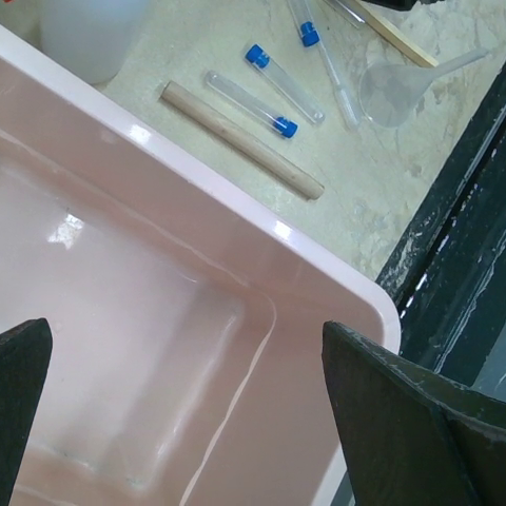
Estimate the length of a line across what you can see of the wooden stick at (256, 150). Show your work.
True span ~ 15.2 cm
Edge pixels: (164, 87), (321, 194)
Span in the image = sqrt((321 - 164)**2 + (194 - 87)**2) = 190 px
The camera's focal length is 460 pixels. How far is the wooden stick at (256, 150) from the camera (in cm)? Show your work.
Depth = focal length * true span / span in the image = 460 * 15.2 / 190 = 36.8 cm
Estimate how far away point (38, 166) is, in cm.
29.7
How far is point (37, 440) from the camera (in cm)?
31.1
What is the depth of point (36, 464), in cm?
30.9
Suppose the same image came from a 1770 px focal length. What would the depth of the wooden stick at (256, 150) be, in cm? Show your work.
Depth = focal length * true span / span in the image = 1770 * 15.2 / 190 = 141.6 cm
